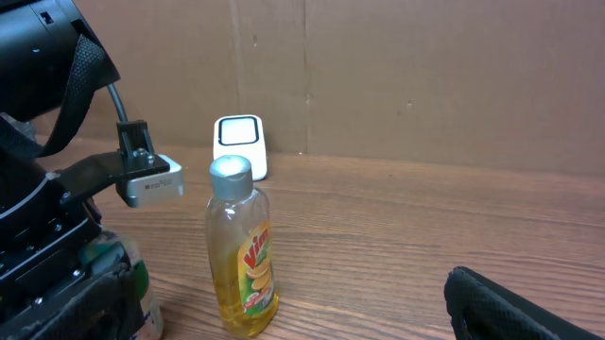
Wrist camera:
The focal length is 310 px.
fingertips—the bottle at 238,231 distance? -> roughly 0.148 m
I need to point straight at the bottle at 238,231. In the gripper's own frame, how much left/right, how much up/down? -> left 0.047 m, down 0.070 m
